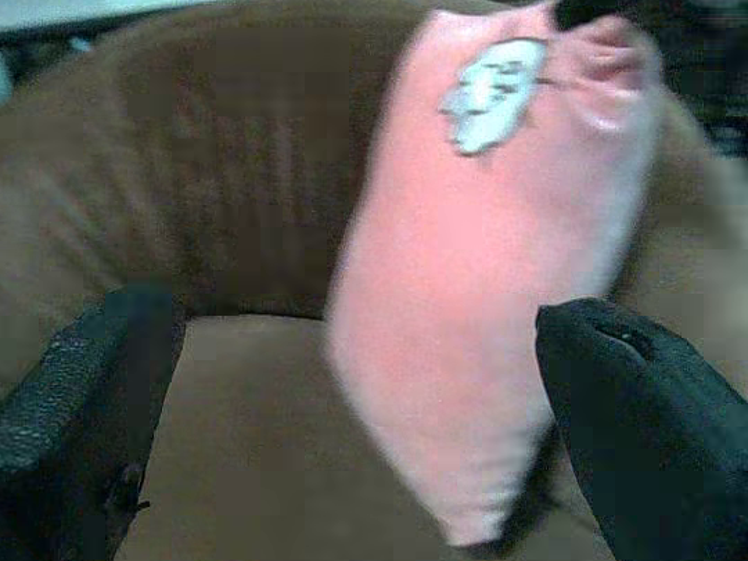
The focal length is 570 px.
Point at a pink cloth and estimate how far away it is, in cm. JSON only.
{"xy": [503, 194], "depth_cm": 37.7}
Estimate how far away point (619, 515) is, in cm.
7.5
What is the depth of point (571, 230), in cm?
35.8
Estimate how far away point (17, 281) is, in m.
0.65
